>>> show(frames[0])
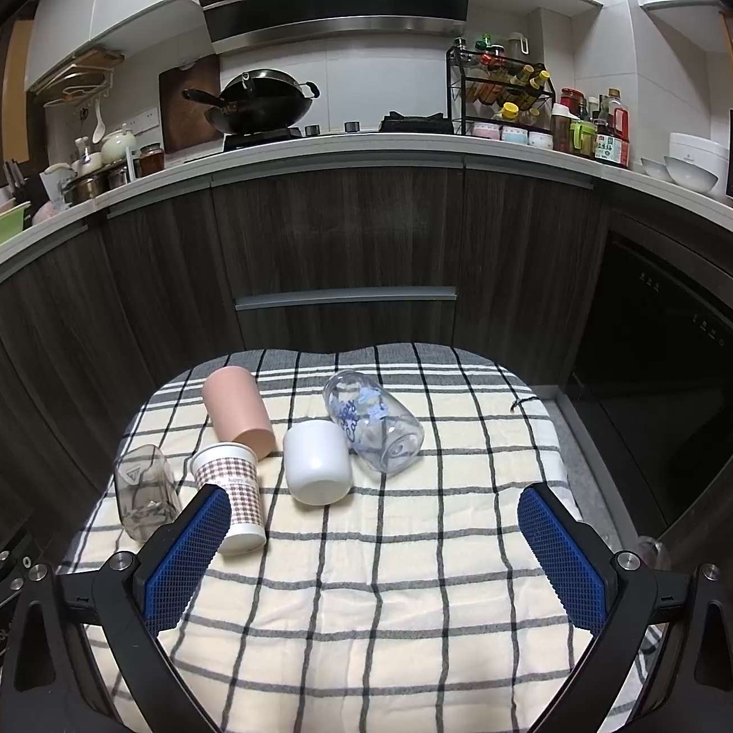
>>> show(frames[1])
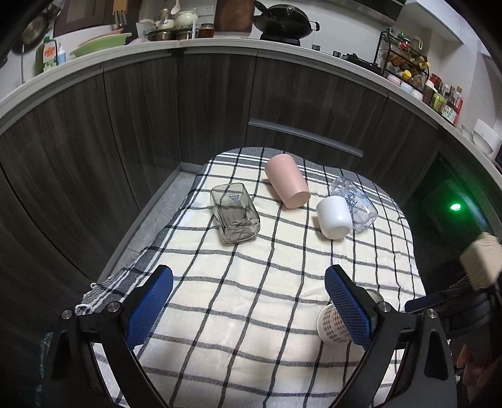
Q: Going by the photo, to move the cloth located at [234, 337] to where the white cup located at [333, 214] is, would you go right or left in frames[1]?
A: right
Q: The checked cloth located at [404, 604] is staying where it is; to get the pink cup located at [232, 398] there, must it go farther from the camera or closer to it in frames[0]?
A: closer
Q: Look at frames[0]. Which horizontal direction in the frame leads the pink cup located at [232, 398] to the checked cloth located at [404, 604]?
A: right
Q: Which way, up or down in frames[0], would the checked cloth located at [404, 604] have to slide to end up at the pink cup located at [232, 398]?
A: up
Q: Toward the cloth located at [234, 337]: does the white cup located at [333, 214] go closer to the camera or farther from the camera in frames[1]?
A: closer
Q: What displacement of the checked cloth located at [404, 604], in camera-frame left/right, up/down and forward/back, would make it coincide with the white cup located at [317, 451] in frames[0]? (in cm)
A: left by 7.9, up by 12.5 and forward by 6.4
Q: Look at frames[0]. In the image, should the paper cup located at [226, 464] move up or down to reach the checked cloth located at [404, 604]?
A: down
